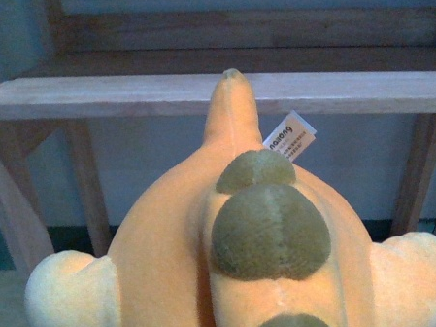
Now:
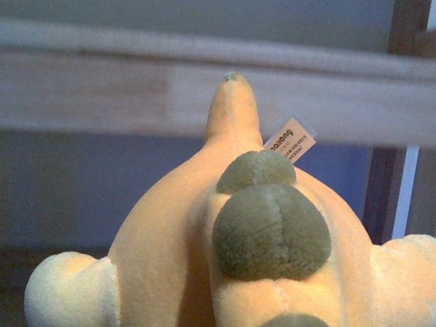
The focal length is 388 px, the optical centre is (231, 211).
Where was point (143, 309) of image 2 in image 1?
moved
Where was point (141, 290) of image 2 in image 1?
moved
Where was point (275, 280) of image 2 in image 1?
moved
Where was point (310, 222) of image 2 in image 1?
moved
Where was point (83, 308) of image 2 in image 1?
moved
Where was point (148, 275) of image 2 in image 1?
moved
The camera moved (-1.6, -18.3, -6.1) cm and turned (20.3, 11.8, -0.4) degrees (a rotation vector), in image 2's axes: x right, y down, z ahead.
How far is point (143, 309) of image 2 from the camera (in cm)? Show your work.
In image 1: it moved, so can't triangulate
Estimated depth ≈ 12.7 cm
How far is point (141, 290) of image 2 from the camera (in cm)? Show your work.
In image 1: it moved, so can't triangulate
Estimated depth ≈ 12.9 cm
